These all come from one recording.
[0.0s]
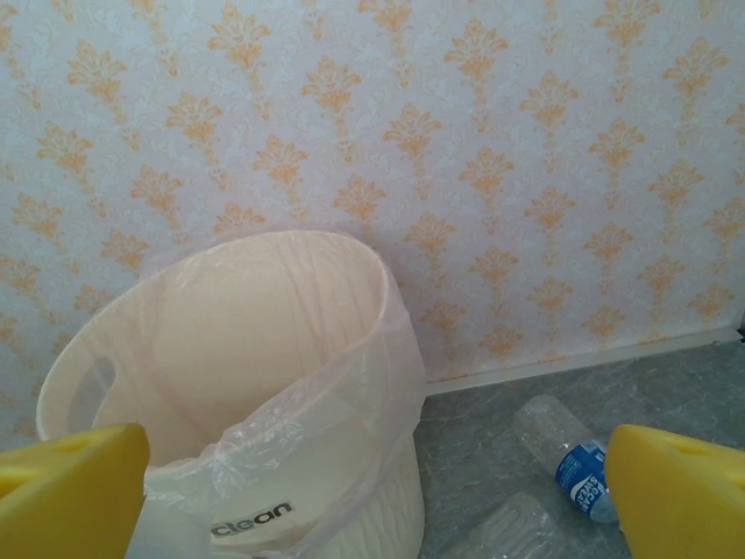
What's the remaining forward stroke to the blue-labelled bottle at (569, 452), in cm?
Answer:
About 26.0 centimeters.
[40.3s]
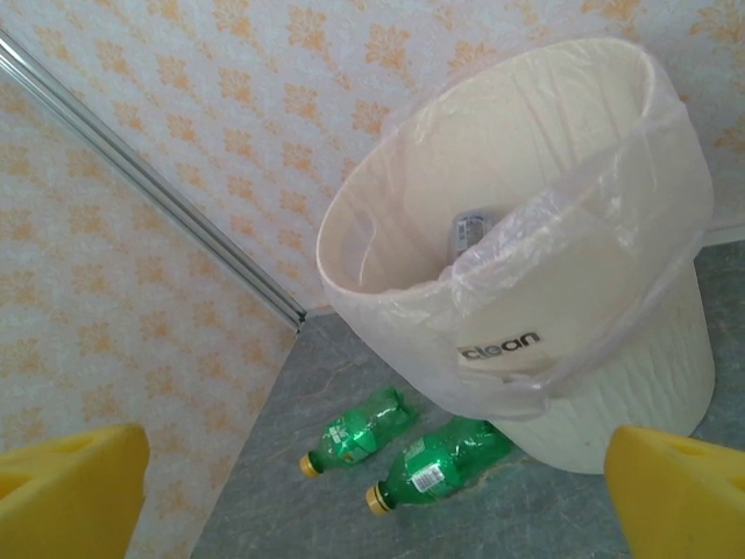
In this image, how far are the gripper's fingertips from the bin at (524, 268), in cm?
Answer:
Around 13.8 centimeters, I'd say.
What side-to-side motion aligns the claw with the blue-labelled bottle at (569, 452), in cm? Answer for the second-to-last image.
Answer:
Looks like 19.2 centimeters to the right.
